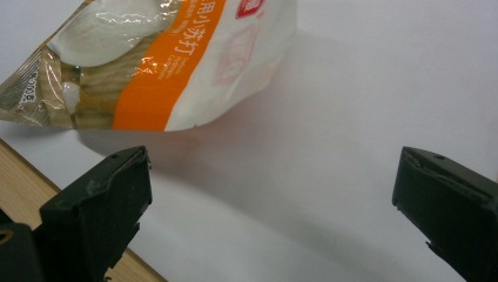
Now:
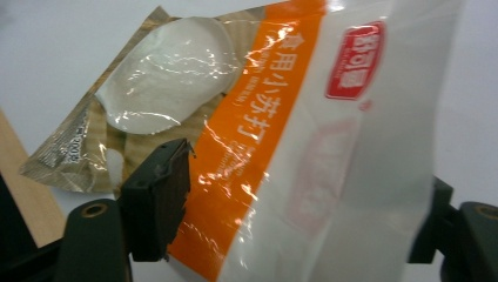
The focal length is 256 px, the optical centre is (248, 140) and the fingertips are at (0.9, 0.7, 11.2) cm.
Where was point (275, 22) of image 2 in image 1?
out of view
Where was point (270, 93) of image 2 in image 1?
[198, 27]
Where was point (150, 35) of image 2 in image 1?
[95, 2]
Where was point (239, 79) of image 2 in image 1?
[174, 22]
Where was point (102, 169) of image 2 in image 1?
[57, 108]
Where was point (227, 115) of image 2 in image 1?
[165, 42]
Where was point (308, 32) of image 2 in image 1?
out of view
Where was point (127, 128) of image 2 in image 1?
[80, 63]
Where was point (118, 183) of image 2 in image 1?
[75, 105]
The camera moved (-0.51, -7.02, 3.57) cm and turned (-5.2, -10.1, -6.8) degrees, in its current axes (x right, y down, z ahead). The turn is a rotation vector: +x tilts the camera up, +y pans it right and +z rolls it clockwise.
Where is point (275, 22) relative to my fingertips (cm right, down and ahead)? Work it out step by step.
Match in image 1: out of view, so can't triangulate
Depth ≈ 15.6 cm
Right of the camera = (x − centre x) × depth / focal length = (275 − 248) × 15.6 / 256 = 1.6 cm
Down from the camera = (y − centre y) × depth / focal length = (22 − 140) × 15.6 / 256 = -7.2 cm
From the fingertips = (right, down, depth) − fingertips = (1.6, -7.2, 15.6) − (0.9, 0.7, 11.2) = (0.7, -7.9, 4.4) cm
Between the fingers? no
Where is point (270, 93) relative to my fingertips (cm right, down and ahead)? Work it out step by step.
Match in image 1: (198, 27)
Lens distortion: small
With the camera's turn undone = (198, 27) rotated by (5.2, 10.1, 6.8) degrees = (258, -3)
Parallax in y = -3 − 93 = -96 px
Pixels from centre = -3 − 140 = -143 px
Depth = (focal length × move down − pixels from centre × move ahead) / parallax = (256 × (-7.02) − (-143) × 3.57) / (-96) = (-1797.12 − (-510.51)) / (-96) = -1286.61 / (-96) = 13.4 cm
Right of the camera = (x − centre x) × depth / focal length = (270 − 248) × 13.4 / 256 = 1.2 cm
Down from the camera = (y − centre y) × depth / focal length = (93 − 140) × 13.4 / 256 = -2.5 cm
From the fingertips = (right, down, depth) − fingertips = (1.2, -2.5, 13.4) − (0.9, 0.7, 11.2) = (0.3, -3.2, 2.2) cm
Between the fingers? no
